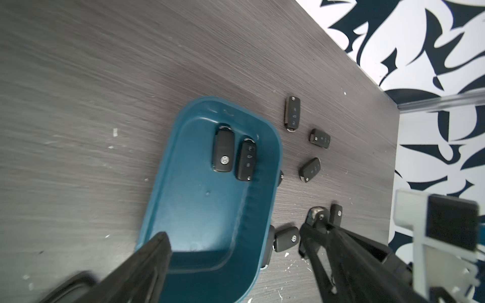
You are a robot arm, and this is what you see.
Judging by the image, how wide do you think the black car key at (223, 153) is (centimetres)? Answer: 3.3 centimeters
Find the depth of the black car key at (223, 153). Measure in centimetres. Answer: 26.5 centimeters
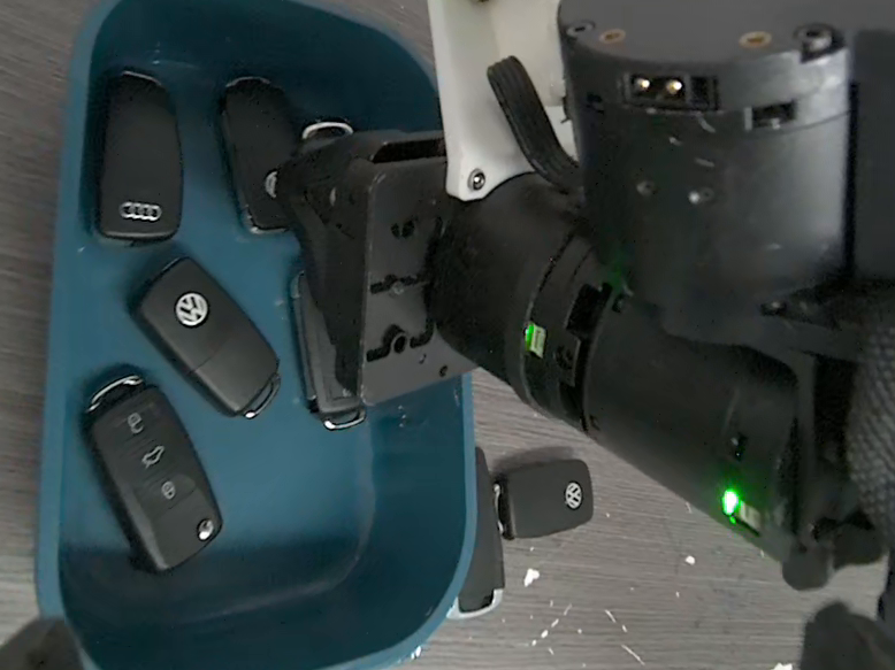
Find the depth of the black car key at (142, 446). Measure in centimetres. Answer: 29.2 centimeters
